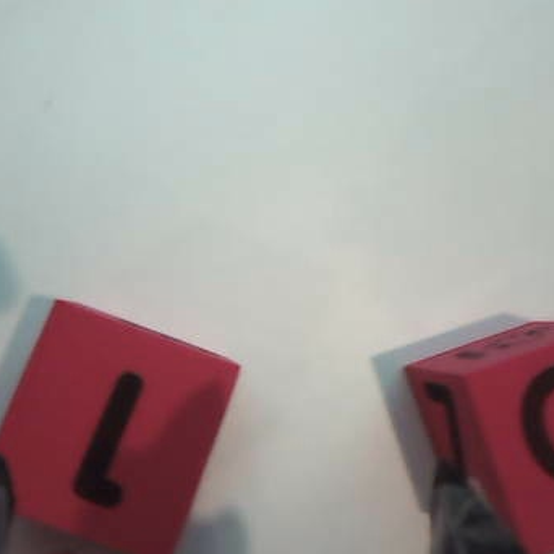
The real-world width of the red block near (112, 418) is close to 5.1 cm.
